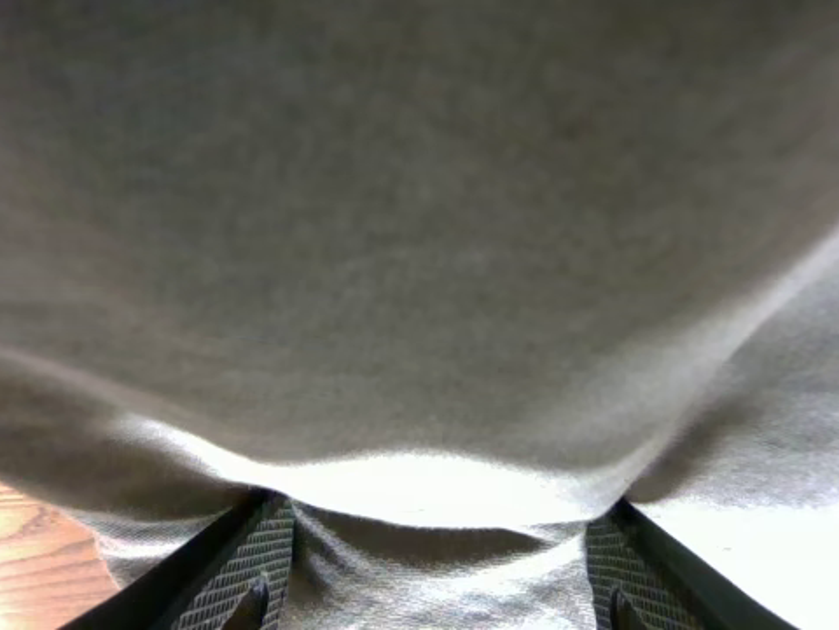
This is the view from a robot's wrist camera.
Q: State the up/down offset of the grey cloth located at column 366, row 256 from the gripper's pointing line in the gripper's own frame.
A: up: 1.8 in
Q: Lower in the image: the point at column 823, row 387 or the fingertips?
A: the fingertips
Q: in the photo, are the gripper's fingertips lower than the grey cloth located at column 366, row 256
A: yes
